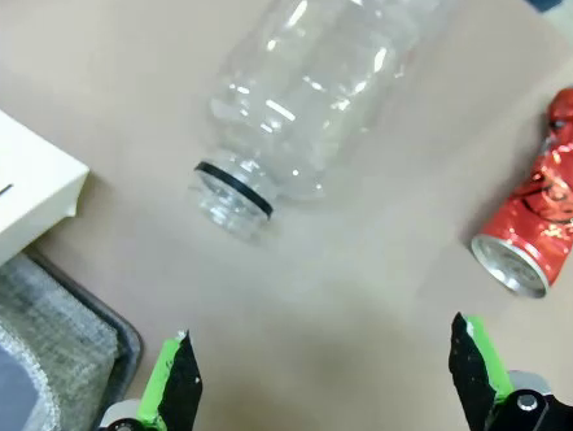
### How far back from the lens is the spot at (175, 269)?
249 mm

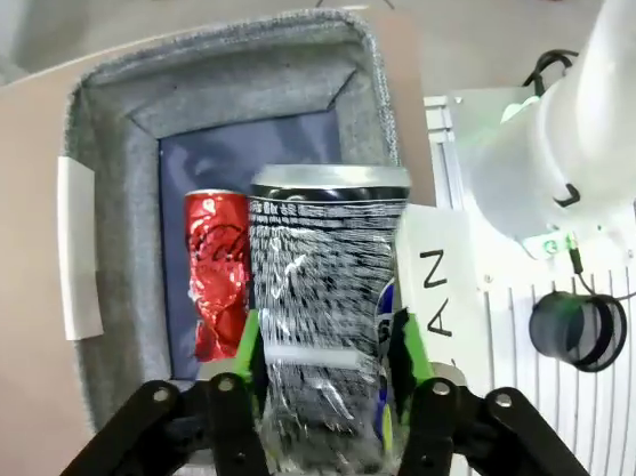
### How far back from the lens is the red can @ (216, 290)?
277 mm

